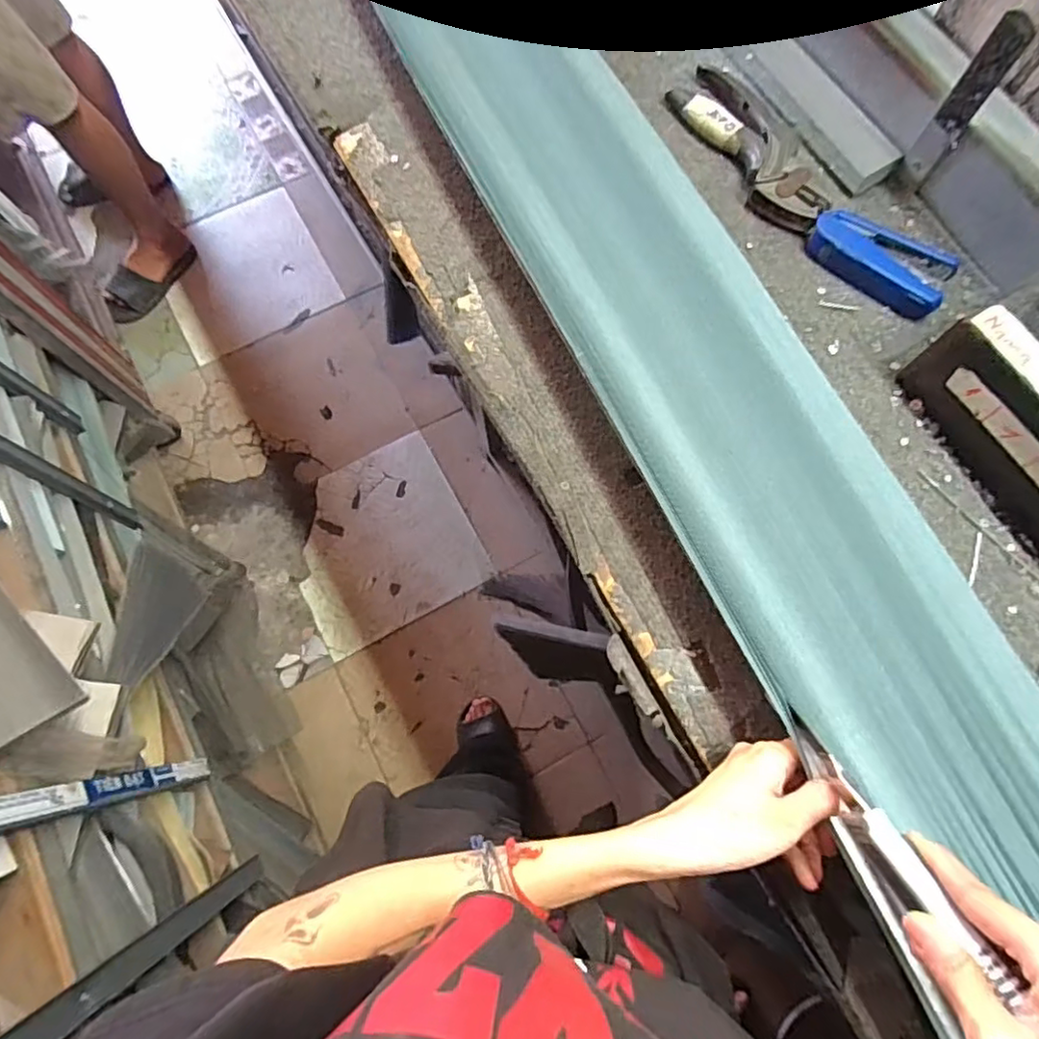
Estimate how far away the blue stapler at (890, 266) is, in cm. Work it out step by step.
Edge pixels: (807, 234), (944, 294)
Real size across the view ≈ 11.9 cm
Size in pixels = √((944 - 807)² + (294 - 234)²) = 150 px
Focal length ≈ 620 px
Depth = focal length × real size / size in pixels = 620 × 11.9 / 150 = 49.2 cm
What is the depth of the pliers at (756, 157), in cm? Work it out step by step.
Edge pixels: (695, 68), (817, 220)
Real size across the view ≈ 16.5 cm
Size in pixels = √((817 - 695)² + (220 - 68)²) = 195 px
Depth = focal length × real size / size in pixels = 620 × 16.5 / 195 = 52.5 cm
